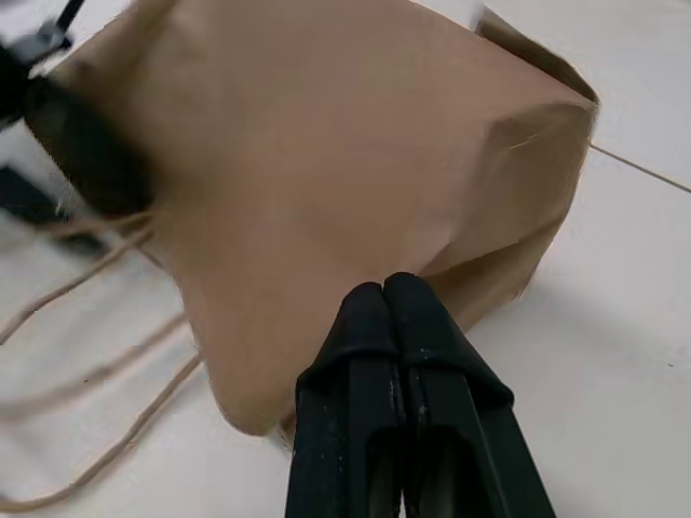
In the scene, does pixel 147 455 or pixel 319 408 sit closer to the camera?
pixel 319 408

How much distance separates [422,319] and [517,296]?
0.157 meters

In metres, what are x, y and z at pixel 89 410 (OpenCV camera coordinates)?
(-0.113, 0.068, 0.187)

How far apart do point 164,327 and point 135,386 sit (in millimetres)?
30

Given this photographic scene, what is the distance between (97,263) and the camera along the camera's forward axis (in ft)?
0.740

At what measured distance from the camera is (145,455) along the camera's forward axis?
176 millimetres

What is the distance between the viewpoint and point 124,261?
22.6 cm

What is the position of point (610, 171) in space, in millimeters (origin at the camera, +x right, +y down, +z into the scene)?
(172, -56, 270)

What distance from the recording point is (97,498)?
6.61 inches

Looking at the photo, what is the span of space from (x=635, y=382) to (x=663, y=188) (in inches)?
5.51

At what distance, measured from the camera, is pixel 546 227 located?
0.452 ft

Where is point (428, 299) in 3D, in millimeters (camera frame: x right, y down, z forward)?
(15, 7, 76)

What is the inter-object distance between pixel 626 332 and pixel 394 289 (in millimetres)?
178

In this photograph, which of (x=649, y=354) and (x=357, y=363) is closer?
(x=357, y=363)

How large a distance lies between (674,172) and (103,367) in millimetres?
351

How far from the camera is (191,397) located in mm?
188

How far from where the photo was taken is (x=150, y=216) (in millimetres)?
212

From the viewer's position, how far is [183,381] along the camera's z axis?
192 mm

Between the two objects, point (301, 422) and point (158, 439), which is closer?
point (301, 422)

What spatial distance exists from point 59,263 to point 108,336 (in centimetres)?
5.6

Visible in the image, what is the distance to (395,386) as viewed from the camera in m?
0.062
